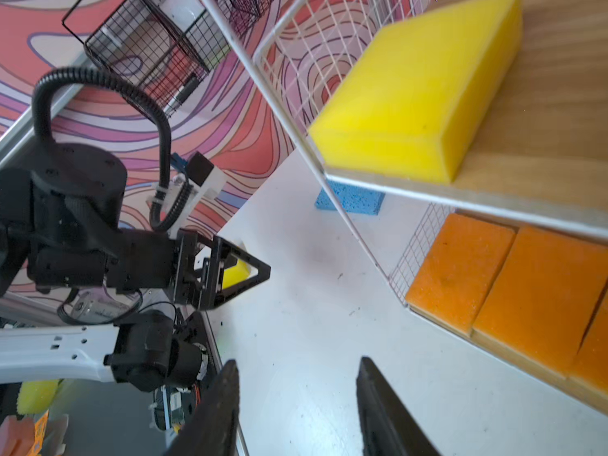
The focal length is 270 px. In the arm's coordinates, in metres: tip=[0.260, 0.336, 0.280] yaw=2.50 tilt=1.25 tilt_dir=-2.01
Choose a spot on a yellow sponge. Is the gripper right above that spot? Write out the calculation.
Yellow sponge: at (400, 118)
Going straight down, the gripper lands at: (434, 438)
Offset right in the image ~ 0.062 m, ignoring height (the point only appears left of the landing spot because of the viewpoint)
Offset up in the image ~ 0.077 m
Image right, in the arm's axes = (cos(yaw), sin(yaw)) = (cos(2.50), sin(2.50)) = (-0.801, 0.598)
Image up, in the arm's axes = (-sin(yaw), cos(yaw)) = (-0.598, -0.801)
Move = offset right * image right + offset up * image up = 0.062 * (-0.801, 0.598) + 0.077 * (-0.598, -0.801) = (-0.096, -0.025) m
Goal = tip + move = (0.260, 0.336) + (-0.096, -0.025) = (0.164, 0.311) m
Distance to move = sqrt((-0.096)**2 + (-0.025)**2) = 0.099 m
Lined up (within 0.02 m)? 0.099 >= 0.02, so no
